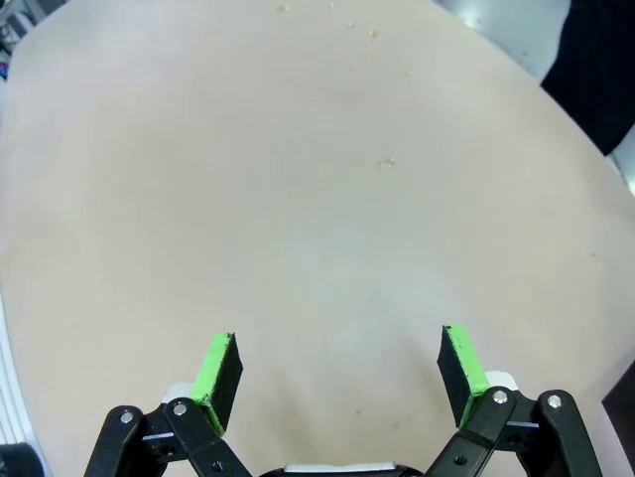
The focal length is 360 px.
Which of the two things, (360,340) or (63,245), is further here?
(63,245)

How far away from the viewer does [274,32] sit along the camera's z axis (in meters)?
0.35

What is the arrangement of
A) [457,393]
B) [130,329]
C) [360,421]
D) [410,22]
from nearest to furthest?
[457,393]
[360,421]
[130,329]
[410,22]

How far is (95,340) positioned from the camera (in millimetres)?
255

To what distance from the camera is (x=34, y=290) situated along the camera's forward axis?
0.912 feet

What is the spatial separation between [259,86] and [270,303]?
0.21 metres

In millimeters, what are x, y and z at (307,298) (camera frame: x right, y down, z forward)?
(-8, 36, 251)

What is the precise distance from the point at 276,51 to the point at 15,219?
356 mm

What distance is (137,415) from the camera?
0.287ft

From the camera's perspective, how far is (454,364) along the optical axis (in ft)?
0.38

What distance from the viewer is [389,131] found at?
29.2 cm

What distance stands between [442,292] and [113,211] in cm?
28.8

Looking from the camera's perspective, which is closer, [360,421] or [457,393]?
[457,393]

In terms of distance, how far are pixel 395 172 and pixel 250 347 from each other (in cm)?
17.2

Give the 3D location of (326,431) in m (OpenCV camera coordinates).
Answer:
(0.006, 0.123, 0.218)

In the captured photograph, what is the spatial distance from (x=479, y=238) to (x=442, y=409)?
128mm

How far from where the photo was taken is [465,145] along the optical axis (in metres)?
0.28

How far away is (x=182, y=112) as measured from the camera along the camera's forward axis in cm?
32.6

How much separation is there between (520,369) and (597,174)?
19.9cm

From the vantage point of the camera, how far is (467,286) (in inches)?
9.52

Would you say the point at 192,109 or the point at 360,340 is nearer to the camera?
the point at 360,340

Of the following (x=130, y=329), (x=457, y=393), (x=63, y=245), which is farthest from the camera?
(x=63, y=245)

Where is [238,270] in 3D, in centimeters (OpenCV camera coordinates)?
(-5.9, 1.8, 26.3)
